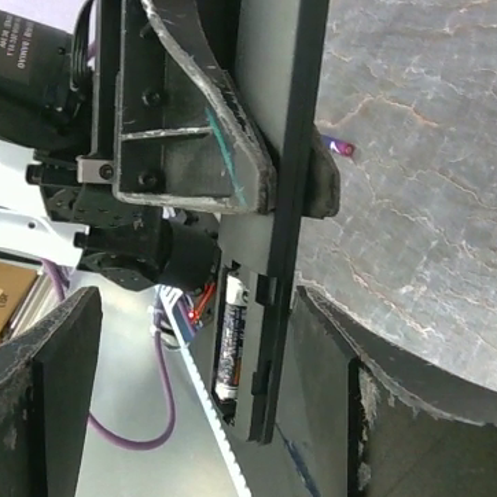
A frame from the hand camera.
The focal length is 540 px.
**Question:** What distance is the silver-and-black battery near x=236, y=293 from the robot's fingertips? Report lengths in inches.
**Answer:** approx. 0.9 in

